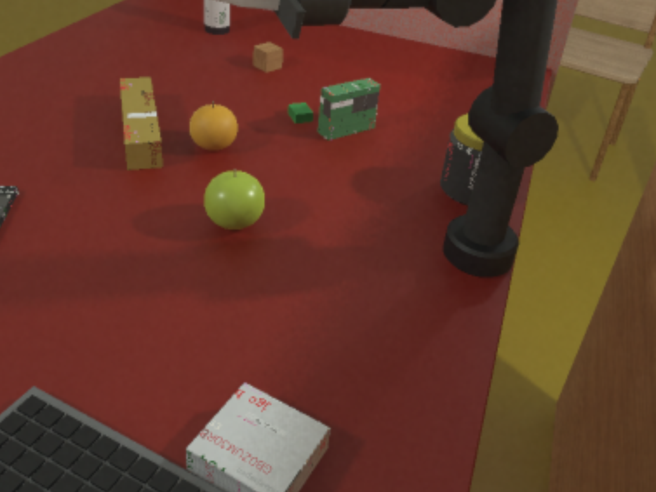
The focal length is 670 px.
the box near [140, 124] observed depth: 88.5 cm.
the point at [474, 54] observed depth: 129.3 cm.
sensor-to-point at [86, 463] distance: 52.2 cm.
d_depth(the point at [310, 33], the point at [213, 491]): 79.3 cm.
depth at the point at [117, 70]: 110.2 cm.
